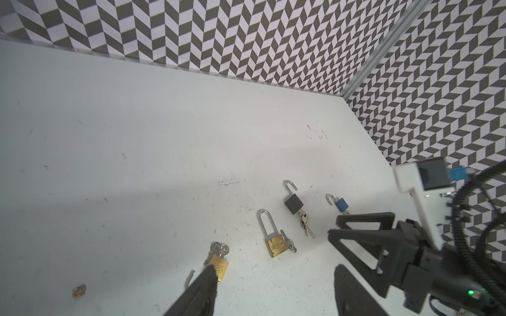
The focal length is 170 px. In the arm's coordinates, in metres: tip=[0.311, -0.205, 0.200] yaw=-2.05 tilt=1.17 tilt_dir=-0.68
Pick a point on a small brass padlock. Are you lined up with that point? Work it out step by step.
Small brass padlock: pixel (276, 245)
Where the gripper would land if lowered vertically: (211, 301)
Offset right in the image ≈ 0.090 m
Offset up in the image ≈ 0.075 m
Image right, in the arm's axes = (cos(yaw), sin(yaw)) = (cos(-2.05), sin(-2.05)) = (-0.461, -0.887)
Image up, in the arm's axes = (-sin(yaw), cos(yaw)) = (0.887, -0.461)
Move = offset right * image right + offset up * image up = 0.090 * (-0.461, -0.887) + 0.075 * (0.887, -0.461) = (0.025, -0.114) m
New position = tip + move = (0.311, -0.205) + (0.025, -0.114) = (0.336, -0.319) m
Length of the move = sqrt(0.025^2 + (-0.114)^2) = 0.117 m
Lined up (within 0.02 m)? 0.117 >= 0.02, so no
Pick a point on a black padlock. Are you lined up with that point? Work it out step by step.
Black padlock: pixel (294, 203)
Where the gripper would land if lowered vertically: (211, 301)
Offset right in the image ≈ 0.129 m
Offset up in the image ≈ 0.155 m
Image right, in the arm's axes = (cos(yaw), sin(yaw)) = (cos(-2.05), sin(-2.05)) = (-0.461, -0.887)
Image up, in the arm's axes = (-sin(yaw), cos(yaw)) = (0.887, -0.461)
Move = offset right * image right + offset up * image up = 0.129 * (-0.461, -0.887) + 0.155 * (0.887, -0.461) = (0.078, -0.186) m
New position = tip + move = (0.311, -0.205) + (0.078, -0.186) = (0.389, -0.391) m
Length of the move = sqrt(0.078^2 + (-0.186)^2) = 0.202 m
Lined up (within 0.02 m)? 0.202 >= 0.02, so no
